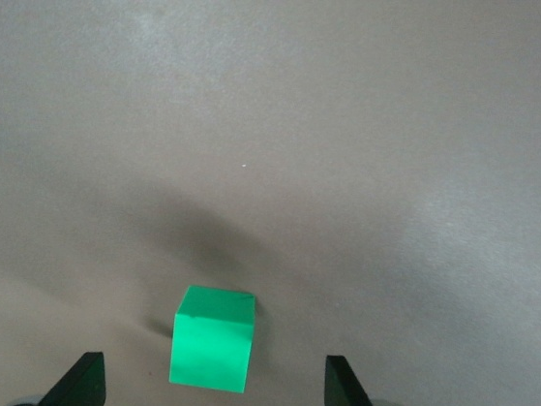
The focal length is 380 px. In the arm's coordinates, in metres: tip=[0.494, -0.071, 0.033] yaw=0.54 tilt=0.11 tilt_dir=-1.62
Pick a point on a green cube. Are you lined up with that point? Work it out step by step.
Green cube: at (212, 339)
Going straight down, the gripper lands at: (215, 378)
Gap right in the picture ≈ 0.001 m
Gap up in the picture ≈ 0.023 m
Picture right, in the arm's axes = (cos(yaw), sin(yaw)) = (cos(0.54), sin(0.54)) = (0.858, 0.514)
Picture up, in the arm's axes = (-sin(yaw), cos(yaw)) = (-0.514, 0.858)
Move = gap right × picture right + gap up × picture up = 0.001 × (0.858, 0.514) + 0.023 × (-0.514, 0.858) = (-0.011, 0.020) m
Goal = tip + move = (0.494, -0.071) + (-0.011, 0.020) = (0.483, -0.051) m
Distance to move = √((-0.011)² + 0.020²) = 0.023 m
Lined up (within 0.02 m)? 0.023 ≥ 0.02, so no
